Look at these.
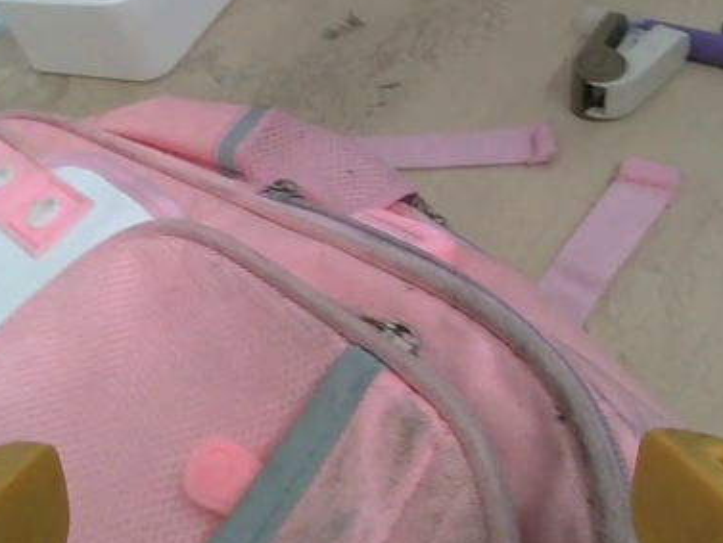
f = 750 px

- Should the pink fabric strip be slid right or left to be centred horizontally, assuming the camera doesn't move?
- left
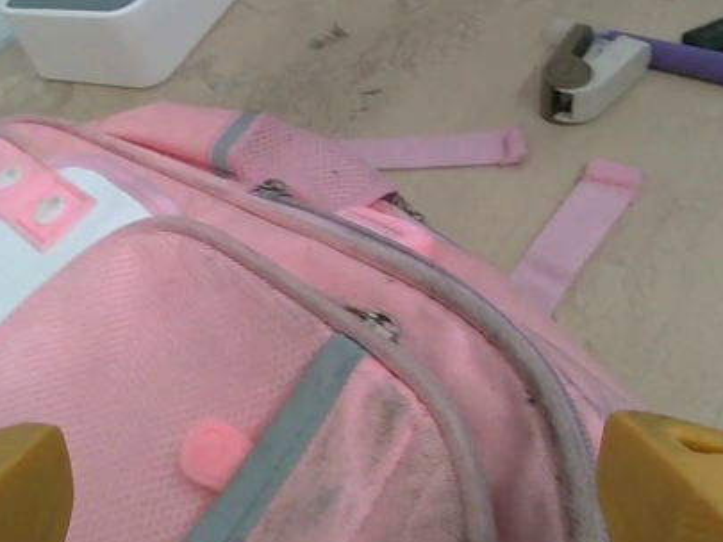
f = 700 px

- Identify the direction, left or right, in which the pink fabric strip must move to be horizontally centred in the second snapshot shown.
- left
